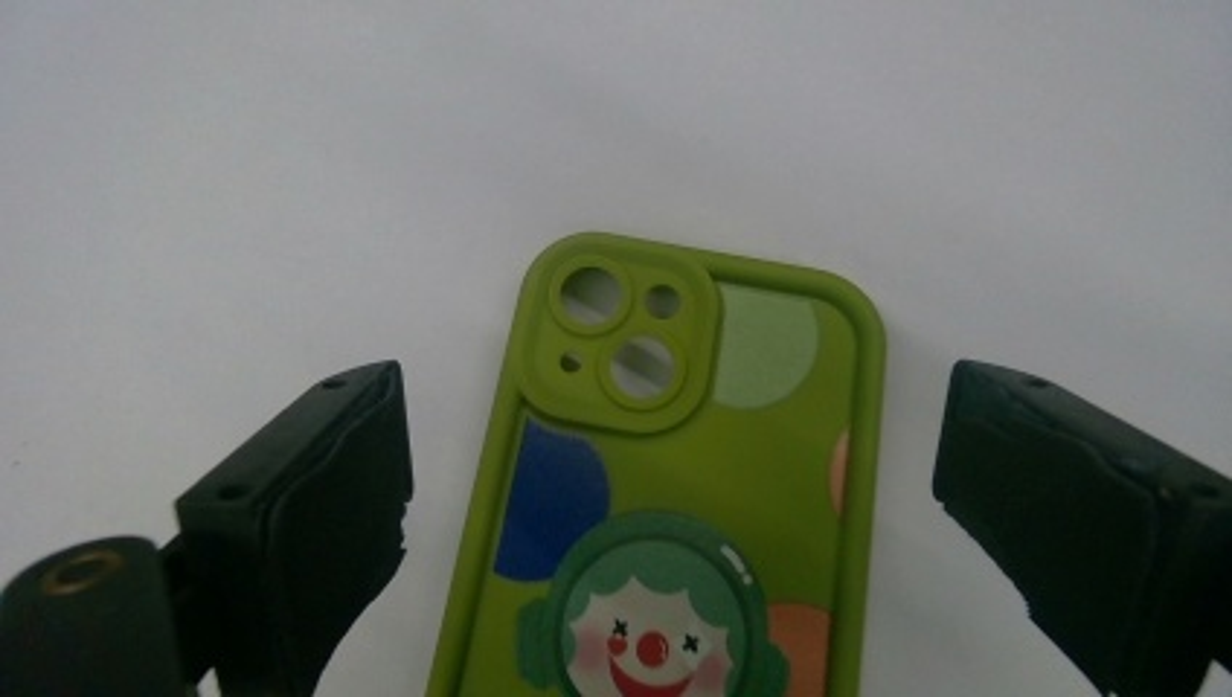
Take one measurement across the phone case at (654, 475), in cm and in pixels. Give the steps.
Actual size ≈ 7.8 cm
Edge pixels: (482, 461), (873, 494)
Apparent size = √((873 - 482)² + (494 - 461)²) = 392 px
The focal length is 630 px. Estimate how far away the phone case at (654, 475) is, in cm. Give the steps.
Depth = focal length · actual size / apparent size = 630 · 7.8 / 392 = 12.5 cm
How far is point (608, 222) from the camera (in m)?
0.150
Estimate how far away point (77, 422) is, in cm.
13.8
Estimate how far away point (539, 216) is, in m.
0.151
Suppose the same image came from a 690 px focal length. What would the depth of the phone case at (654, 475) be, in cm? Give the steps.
Depth = focal length · actual size / apparent size = 690 · 7.8 / 392 = 13.7 cm
